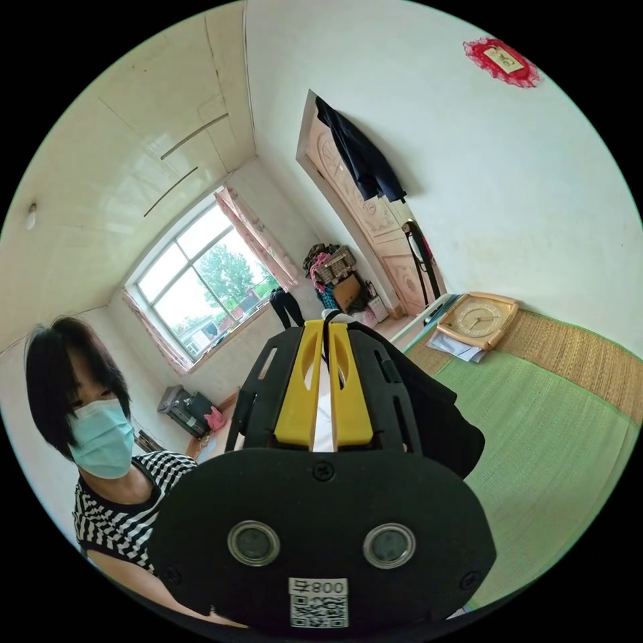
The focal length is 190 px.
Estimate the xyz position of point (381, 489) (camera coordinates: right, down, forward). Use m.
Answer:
(0.016, 0.045, 0.040)

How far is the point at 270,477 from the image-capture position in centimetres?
4.2

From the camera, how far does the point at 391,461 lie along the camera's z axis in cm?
4.7

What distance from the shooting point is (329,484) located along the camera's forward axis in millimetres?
42

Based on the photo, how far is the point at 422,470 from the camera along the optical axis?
0.043 m

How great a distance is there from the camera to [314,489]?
0.040 meters

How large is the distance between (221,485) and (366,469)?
0.042 meters

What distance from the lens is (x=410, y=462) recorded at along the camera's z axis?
0.150 feet

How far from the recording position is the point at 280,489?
0.040 m

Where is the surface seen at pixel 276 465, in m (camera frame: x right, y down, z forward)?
(-0.014, 0.039, 0.045)

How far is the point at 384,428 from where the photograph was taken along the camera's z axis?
0.062 metres

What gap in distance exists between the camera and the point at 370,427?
0.206 ft

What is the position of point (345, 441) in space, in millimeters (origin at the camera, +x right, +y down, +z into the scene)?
(7, 39, 59)
